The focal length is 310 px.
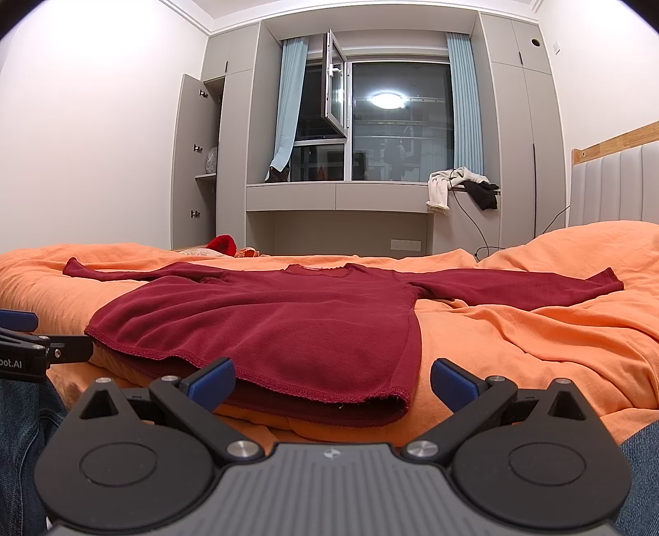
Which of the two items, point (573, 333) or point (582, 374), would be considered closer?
point (582, 374)

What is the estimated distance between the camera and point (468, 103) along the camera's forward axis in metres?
2.06

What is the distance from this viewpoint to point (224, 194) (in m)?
2.20

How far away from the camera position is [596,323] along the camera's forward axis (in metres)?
0.30

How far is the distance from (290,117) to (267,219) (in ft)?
3.09

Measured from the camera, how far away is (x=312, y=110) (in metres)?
2.57

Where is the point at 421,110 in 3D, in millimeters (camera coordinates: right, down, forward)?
(836, -1740, 2523)

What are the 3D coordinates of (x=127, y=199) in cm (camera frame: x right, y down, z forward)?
(-140.9, -61.4, 166.6)

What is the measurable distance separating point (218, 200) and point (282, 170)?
55.9 centimetres

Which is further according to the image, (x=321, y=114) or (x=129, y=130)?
(x=321, y=114)

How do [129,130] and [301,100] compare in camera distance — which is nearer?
[129,130]

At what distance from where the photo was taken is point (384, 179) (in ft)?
8.93

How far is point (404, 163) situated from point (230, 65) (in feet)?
6.04

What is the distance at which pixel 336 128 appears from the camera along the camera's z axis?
89.95 inches

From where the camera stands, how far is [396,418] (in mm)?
213

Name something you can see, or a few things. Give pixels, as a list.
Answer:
- padded headboard (618, 185)

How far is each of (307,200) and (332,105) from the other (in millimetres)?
889

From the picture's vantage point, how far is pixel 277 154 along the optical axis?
2324mm
